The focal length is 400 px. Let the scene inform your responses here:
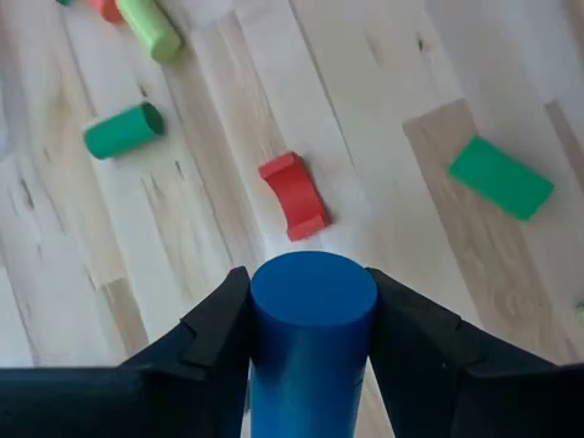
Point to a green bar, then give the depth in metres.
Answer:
(500, 179), 0.271 metres

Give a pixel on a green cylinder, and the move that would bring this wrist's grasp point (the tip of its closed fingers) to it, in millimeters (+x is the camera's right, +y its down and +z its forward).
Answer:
(123, 129), offset (-143, -94, 207)

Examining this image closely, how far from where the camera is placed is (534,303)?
0.277m

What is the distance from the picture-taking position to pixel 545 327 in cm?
27.6

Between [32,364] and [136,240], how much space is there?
0.560ft

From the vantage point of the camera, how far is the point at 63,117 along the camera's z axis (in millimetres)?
361

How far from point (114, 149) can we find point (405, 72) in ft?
0.790

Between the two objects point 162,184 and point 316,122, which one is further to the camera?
point 162,184

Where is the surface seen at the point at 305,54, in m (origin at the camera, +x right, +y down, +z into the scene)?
(0.010, -0.130, 0.313)

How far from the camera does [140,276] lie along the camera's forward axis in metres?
0.342

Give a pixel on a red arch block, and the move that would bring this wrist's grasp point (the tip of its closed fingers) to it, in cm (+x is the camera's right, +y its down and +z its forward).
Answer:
(295,194), offset (-0.2, -3.9, 19.3)

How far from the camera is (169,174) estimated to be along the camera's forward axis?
13.27 inches

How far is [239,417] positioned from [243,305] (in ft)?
0.075

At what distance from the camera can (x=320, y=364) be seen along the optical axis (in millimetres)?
86

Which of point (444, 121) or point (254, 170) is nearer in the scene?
point (444, 121)

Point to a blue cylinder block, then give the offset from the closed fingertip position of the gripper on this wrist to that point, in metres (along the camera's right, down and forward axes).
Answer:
(310, 303), offset (0.000, -0.001, -0.022)

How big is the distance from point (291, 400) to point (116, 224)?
0.305 m

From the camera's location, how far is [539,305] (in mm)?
277

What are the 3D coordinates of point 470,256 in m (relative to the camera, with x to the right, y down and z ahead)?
(0.126, 0.026, 0.286)

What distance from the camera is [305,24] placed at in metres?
0.313

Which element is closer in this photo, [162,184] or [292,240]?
[292,240]
